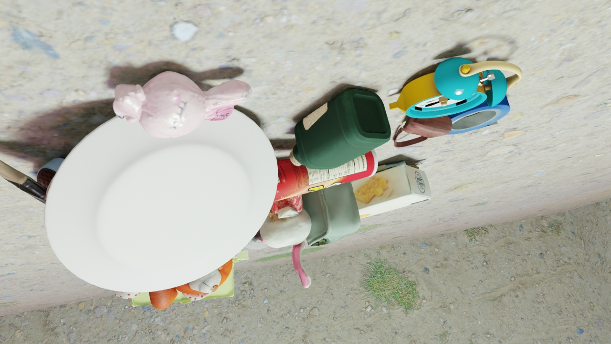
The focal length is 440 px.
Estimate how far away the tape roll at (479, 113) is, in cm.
58.7
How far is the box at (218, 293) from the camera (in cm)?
77.1
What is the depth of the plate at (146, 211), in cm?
46.1
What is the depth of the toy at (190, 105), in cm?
37.4
